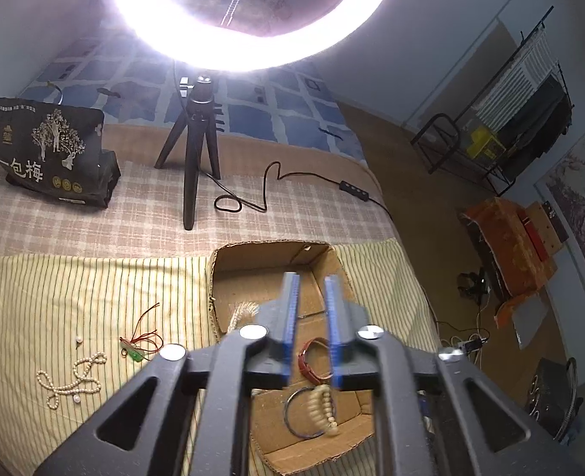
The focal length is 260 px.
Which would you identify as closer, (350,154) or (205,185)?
(205,185)

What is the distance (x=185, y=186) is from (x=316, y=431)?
35.9 centimetres

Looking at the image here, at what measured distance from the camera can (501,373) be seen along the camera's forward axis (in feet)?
3.061

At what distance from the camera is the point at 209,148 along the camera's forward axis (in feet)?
1.164

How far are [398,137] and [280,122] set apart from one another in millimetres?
1507

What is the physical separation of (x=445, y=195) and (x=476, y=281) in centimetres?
75.5

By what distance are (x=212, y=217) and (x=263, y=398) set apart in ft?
0.857

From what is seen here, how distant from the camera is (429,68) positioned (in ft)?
4.748

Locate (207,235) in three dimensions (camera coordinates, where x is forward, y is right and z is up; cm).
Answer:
(36.3, -12.1, 0.2)

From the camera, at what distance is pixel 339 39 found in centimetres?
20.6

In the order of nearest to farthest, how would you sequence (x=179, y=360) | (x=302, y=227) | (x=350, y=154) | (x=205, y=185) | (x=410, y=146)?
(x=179, y=360) < (x=205, y=185) < (x=302, y=227) < (x=350, y=154) < (x=410, y=146)

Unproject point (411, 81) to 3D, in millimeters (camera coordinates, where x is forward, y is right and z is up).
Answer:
(1554, 874, 1152)

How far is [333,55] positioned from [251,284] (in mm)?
1593

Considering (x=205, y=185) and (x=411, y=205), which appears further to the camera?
(x=411, y=205)

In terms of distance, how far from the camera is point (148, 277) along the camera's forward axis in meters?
0.289

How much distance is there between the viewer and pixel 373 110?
1.778 m

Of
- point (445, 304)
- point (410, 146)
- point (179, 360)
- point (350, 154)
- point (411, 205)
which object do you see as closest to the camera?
point (179, 360)

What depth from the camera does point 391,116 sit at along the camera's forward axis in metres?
1.852

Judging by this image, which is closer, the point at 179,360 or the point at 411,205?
the point at 179,360

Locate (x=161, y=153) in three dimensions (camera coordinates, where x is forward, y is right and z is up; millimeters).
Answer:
(354, -203, 124)

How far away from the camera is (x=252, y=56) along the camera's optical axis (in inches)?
8.39

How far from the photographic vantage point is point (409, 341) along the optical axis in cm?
39.8

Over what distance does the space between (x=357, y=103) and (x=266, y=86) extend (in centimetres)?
127.1
